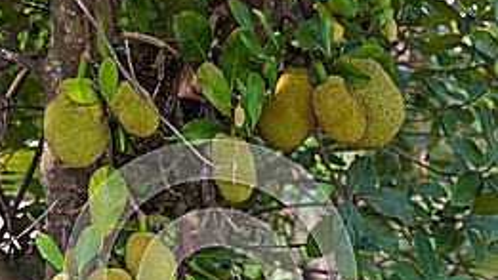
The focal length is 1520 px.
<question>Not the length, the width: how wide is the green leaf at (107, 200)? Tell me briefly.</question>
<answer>0.09 m, roughly.</answer>
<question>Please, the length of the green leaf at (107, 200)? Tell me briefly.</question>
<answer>close to 0.16 m</answer>
